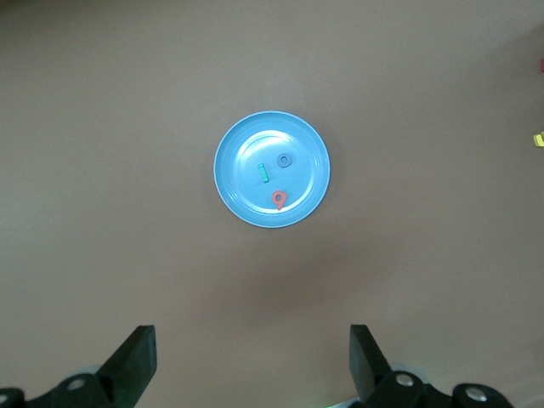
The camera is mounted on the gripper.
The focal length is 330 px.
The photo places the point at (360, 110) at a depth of 0.570 metres.
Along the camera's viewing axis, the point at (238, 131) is 0.557 metres out.
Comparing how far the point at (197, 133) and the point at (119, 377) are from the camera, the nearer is the point at (119, 377).
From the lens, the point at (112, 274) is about 0.602 metres away.
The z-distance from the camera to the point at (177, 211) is 0.588 metres.
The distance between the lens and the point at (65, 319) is 0.612 metres.
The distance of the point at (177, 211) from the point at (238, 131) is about 0.179 metres.
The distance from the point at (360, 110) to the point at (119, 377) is 0.549 metres.
